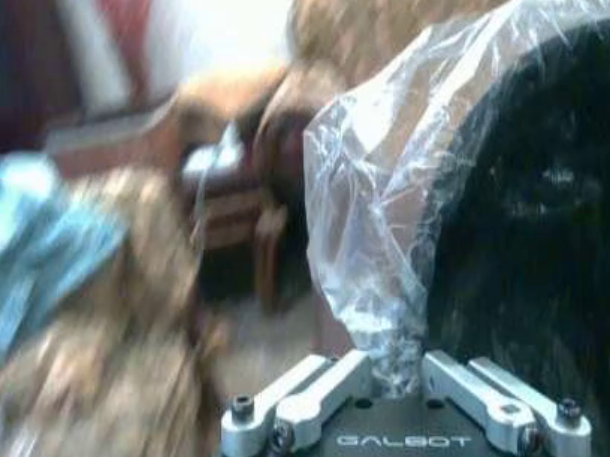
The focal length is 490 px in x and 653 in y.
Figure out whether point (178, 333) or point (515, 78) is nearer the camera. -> Point (515, 78).
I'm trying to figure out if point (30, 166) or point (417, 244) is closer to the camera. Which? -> Point (417, 244).
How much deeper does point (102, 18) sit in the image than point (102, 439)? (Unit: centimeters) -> 139.3 cm.
